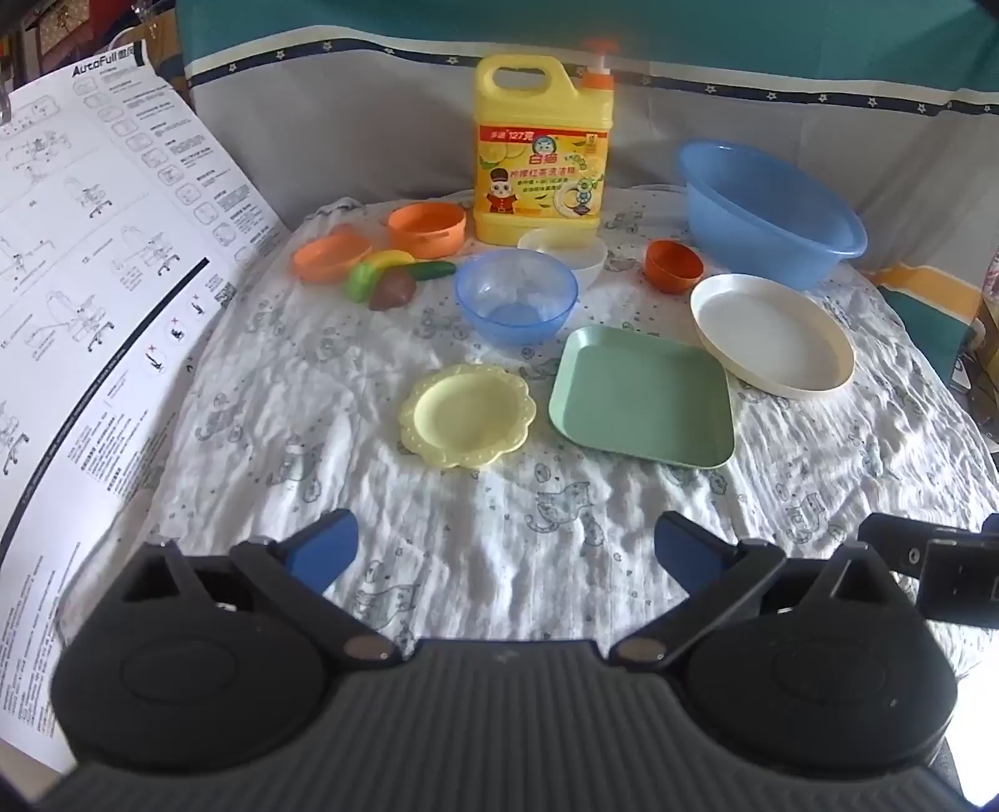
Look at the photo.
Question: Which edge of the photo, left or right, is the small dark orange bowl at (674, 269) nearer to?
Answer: right

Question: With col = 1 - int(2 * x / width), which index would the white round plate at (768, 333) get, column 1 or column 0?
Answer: column 0

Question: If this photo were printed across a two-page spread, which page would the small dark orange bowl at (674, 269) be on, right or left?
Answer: right

